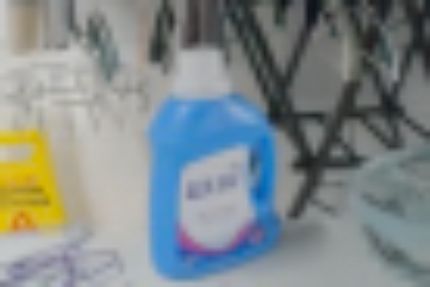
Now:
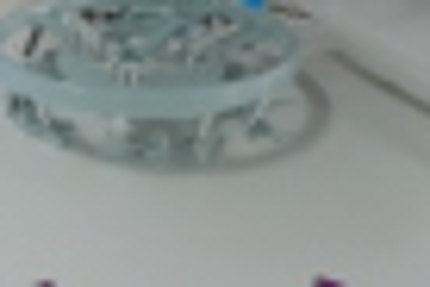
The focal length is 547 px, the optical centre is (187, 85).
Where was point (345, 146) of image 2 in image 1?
out of view
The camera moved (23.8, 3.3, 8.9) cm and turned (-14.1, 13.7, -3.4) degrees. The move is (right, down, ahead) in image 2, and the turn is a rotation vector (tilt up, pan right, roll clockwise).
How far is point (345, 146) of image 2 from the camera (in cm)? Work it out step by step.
In image 1: out of view, so can't triangulate
Depth by eye: about 51.4 cm
